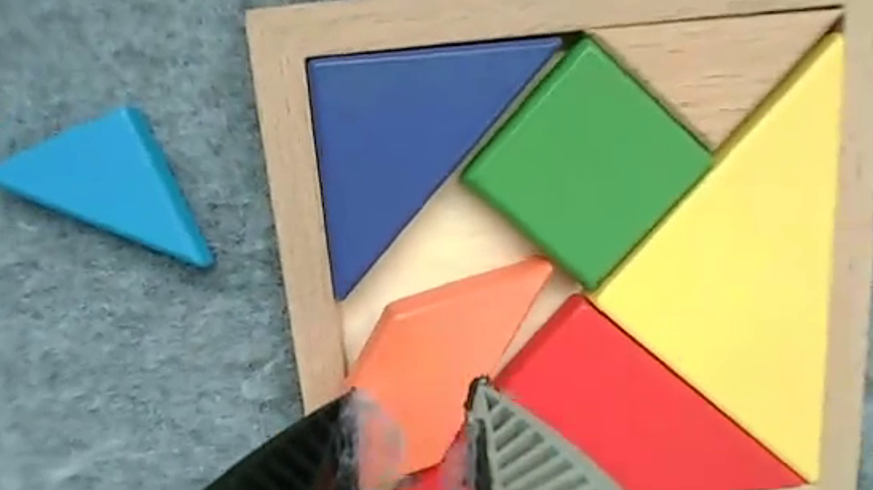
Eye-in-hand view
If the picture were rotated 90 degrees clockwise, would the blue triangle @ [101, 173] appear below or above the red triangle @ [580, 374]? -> above
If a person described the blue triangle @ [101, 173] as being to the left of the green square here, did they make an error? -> no
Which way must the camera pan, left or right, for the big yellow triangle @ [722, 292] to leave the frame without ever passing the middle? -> left
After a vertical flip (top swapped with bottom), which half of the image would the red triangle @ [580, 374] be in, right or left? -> right
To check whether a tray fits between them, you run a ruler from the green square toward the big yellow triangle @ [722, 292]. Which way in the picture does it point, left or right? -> right
